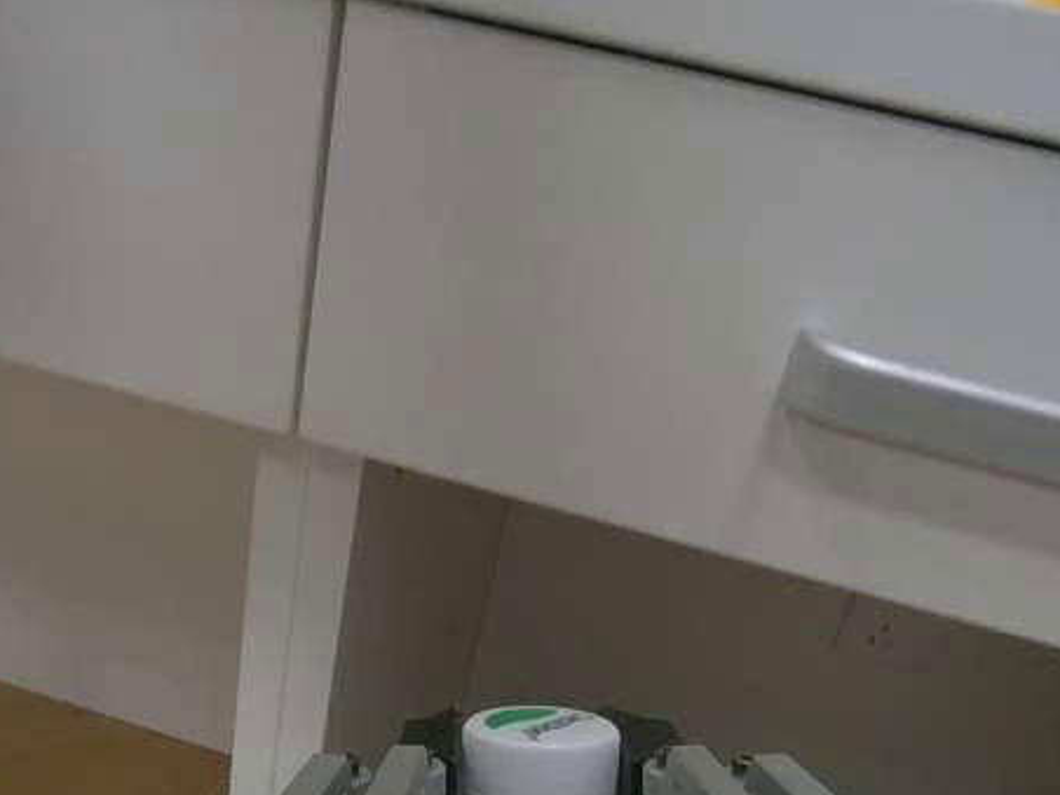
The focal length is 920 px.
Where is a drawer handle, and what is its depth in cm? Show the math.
Location: (840, 388)
Edge pixels: (1011, 472), (1031, 398)
Span in the image = √((1031 − 1011)² + (472 − 398)²) = 77 px
Real span ≈ 1.8 cm
Depth = focal length × real span ÷ span in the image = 920 × 1.8 ÷ 77 = 21.5 cm
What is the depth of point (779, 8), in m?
0.20
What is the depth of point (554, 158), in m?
0.23
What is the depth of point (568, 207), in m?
0.24
